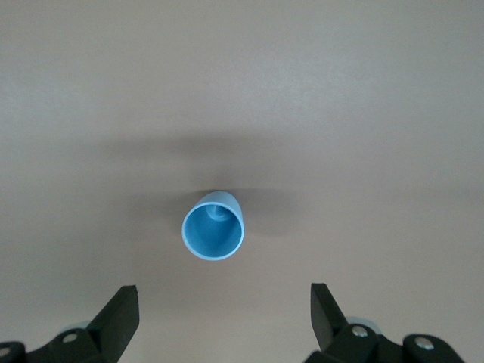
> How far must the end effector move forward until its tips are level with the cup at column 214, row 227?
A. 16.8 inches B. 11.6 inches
B
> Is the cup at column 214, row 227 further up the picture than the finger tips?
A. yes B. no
A
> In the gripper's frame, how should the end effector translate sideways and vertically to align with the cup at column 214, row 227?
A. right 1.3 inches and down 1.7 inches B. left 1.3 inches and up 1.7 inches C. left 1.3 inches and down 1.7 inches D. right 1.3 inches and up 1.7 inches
C
